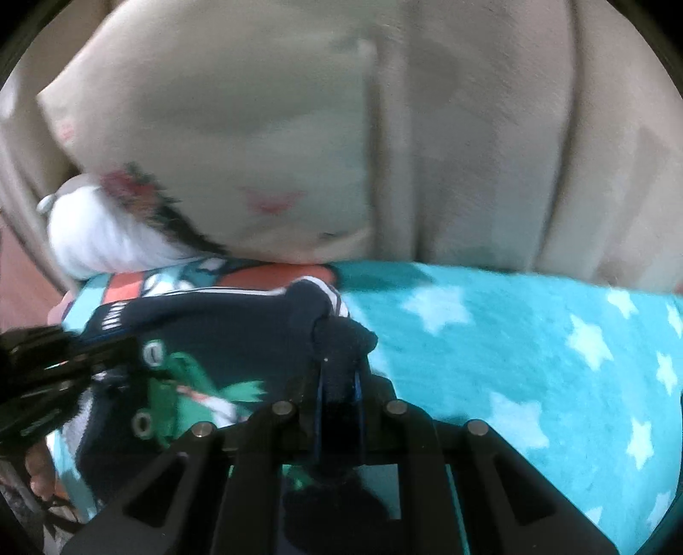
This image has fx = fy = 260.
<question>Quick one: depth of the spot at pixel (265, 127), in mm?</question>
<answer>about 132 millimetres</answer>
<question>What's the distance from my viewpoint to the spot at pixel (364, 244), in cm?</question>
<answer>about 28.3 centimetres</answer>
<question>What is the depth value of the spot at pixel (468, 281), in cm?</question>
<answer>about 22.8 centimetres</answer>
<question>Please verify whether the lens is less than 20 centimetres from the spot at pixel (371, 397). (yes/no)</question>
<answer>yes</answer>
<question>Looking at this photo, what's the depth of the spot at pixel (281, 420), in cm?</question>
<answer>about 7.4 centimetres</answer>
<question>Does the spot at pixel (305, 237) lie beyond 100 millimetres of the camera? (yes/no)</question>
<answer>yes</answer>
